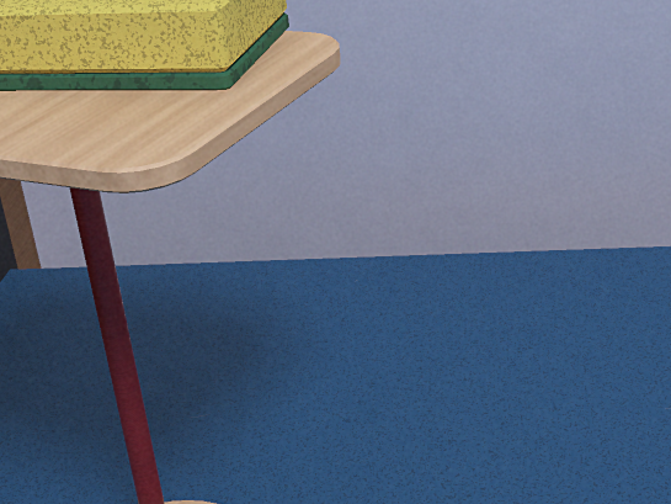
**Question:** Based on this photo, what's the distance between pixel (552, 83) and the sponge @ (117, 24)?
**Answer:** 46.3 centimeters

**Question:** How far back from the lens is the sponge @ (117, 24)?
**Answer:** 41.2 centimeters

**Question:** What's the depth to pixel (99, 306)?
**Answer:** 48.0 centimeters

